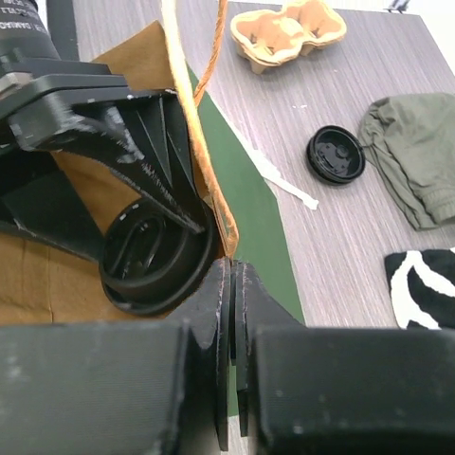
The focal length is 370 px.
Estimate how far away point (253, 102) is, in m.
0.581
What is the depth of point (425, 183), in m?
0.557
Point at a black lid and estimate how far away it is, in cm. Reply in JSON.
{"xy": [336, 158], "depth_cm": 55.6}
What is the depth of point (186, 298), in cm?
22.6
